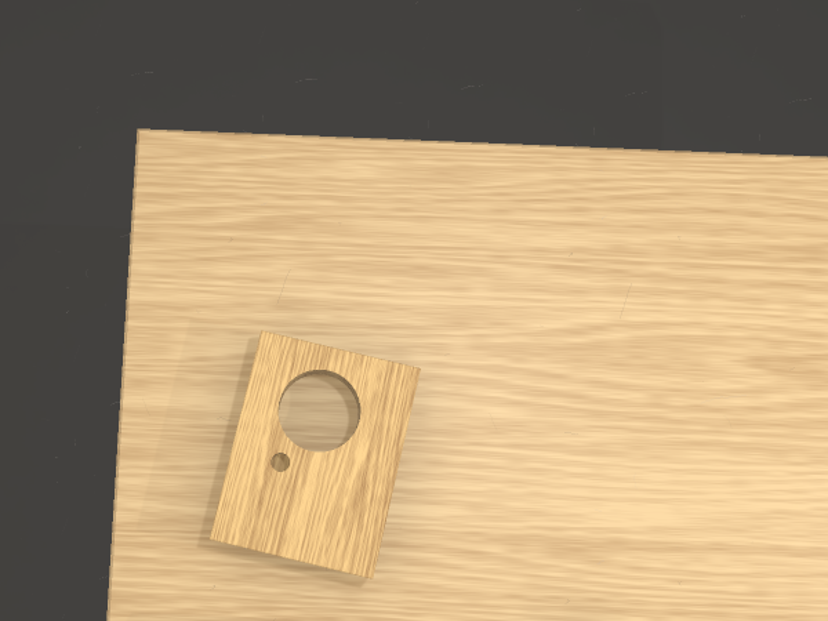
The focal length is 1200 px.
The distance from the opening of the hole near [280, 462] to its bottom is 1.3cm.
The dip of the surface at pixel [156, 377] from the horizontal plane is 0 degrees.
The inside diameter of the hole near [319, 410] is 4.9cm.
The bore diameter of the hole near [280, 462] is 1.1cm.
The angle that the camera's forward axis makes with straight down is 11 degrees.
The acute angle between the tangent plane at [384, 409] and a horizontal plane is 0 degrees.
